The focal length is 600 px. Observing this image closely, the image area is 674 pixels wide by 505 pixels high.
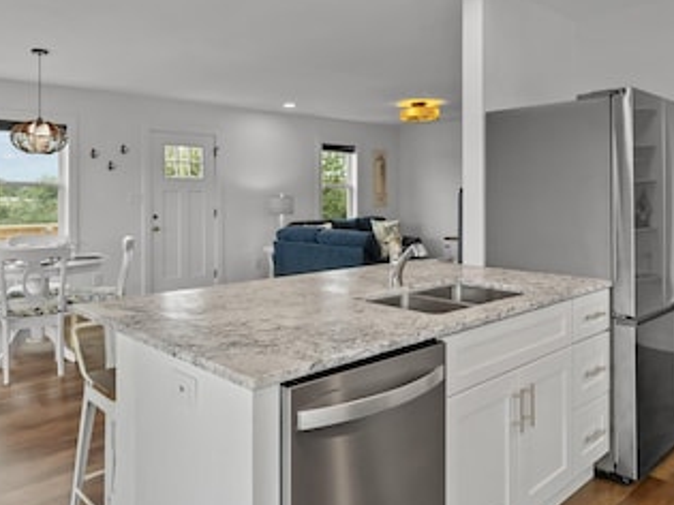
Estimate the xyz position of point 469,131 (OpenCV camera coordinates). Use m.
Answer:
(0.69, -0.64, 3.17)

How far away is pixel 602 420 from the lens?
2766 millimetres

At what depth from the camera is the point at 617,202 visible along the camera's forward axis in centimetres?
269

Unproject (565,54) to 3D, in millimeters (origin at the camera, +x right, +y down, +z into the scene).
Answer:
(1419, -1249, 3783)

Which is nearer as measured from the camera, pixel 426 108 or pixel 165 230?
pixel 426 108

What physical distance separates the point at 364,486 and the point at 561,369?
1213mm

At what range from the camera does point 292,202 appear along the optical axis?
8.08 m

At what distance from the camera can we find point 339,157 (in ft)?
29.5

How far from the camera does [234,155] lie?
7.56 m

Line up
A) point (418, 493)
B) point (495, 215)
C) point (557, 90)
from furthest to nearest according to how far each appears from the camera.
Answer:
point (557, 90)
point (495, 215)
point (418, 493)

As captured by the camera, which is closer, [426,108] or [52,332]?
[52,332]

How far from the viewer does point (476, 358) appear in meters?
1.97

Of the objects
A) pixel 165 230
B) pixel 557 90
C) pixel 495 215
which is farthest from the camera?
pixel 165 230

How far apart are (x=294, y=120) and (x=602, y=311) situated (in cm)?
610

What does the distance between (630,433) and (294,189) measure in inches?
238

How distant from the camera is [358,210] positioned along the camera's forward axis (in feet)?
30.5

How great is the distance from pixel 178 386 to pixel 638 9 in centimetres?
348

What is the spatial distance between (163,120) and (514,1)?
14.9 ft

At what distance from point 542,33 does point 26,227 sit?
4938 mm

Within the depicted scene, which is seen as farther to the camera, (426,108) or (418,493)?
(426,108)

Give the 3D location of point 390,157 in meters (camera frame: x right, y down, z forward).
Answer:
(0.83, -1.55, 9.59)

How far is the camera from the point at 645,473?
2.86m

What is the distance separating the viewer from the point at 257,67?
514 centimetres
